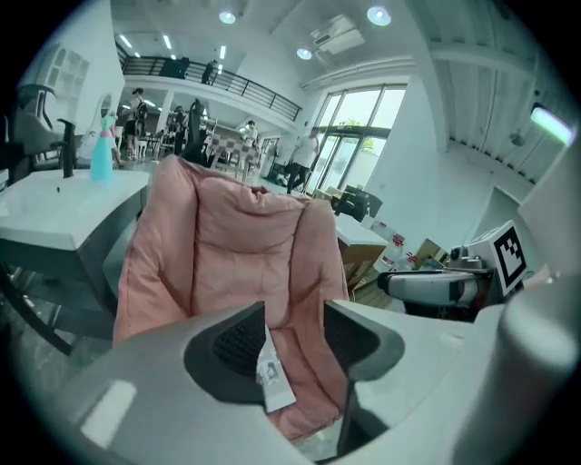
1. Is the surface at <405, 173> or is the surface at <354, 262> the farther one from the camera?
The surface at <405, 173>.
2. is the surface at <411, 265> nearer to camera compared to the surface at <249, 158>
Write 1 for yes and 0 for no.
0
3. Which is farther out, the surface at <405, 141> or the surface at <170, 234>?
The surface at <405, 141>.
